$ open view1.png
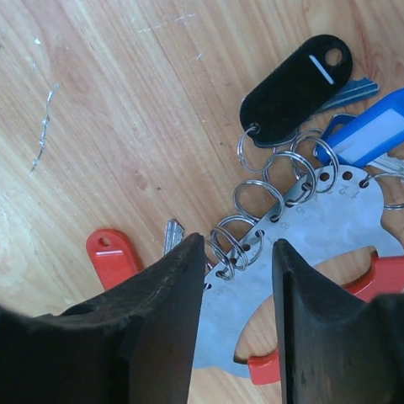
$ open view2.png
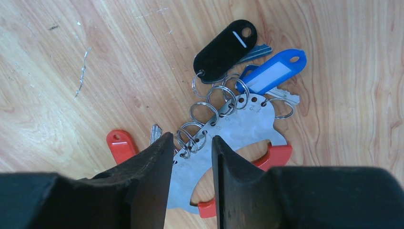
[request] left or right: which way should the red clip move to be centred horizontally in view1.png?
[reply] Left
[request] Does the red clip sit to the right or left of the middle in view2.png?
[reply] Right
